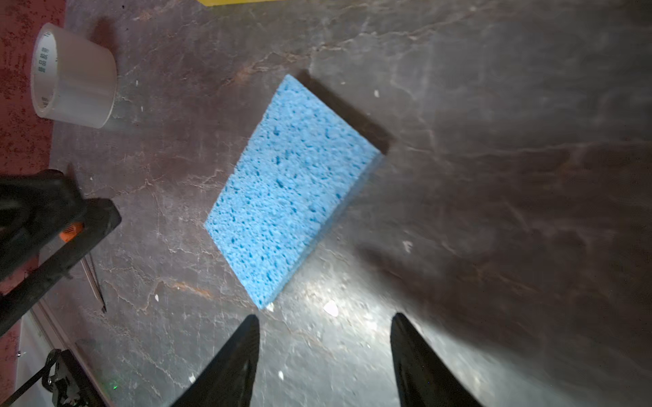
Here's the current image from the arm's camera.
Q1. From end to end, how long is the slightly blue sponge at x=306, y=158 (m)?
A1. 0.117

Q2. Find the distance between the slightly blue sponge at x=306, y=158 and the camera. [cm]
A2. 13.3

